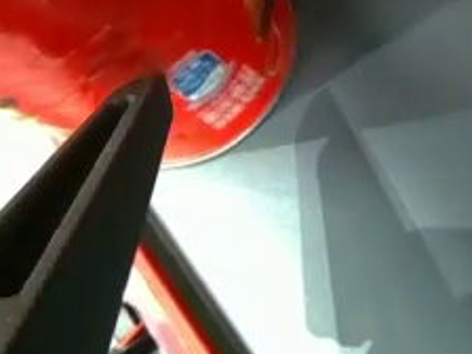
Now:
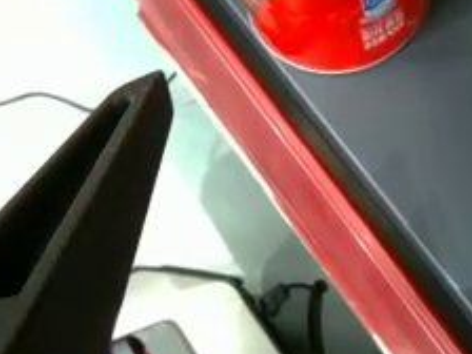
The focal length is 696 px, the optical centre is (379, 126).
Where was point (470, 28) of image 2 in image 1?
[386, 115]
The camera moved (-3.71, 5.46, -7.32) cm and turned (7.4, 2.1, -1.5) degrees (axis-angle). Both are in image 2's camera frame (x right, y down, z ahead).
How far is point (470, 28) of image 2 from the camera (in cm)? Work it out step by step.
Same point in image 1: (386, 115)
Lens distortion: small
With the camera's turn undone = (386, 115) rotated by (-7.4, -2.1, 1.5) degrees = (360, 205)
Disparity in y = 205 - 28 = 177 px
Pixels from centre = 205 - 126 = 79 px
Depth = (focal length * move down - pixels from centre * move ahead) / disparity = (696 * 5.46 - 79 * (-7.32)) / 177 = (3800.16 - (-578.28)) / 177 = 4378.44 / 177 = 24.7 cm
